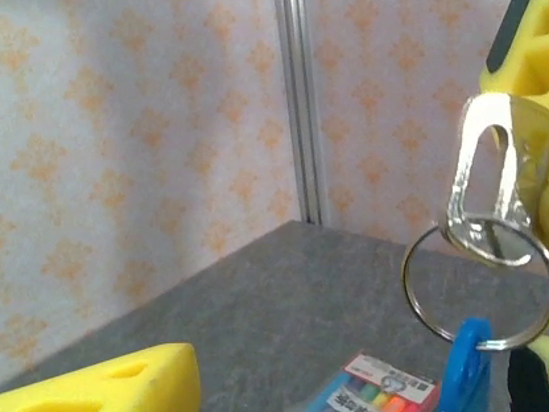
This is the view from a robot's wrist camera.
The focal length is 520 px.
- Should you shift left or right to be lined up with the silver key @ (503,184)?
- Relative to my fingers, the silver key @ (503,184) is on my right.
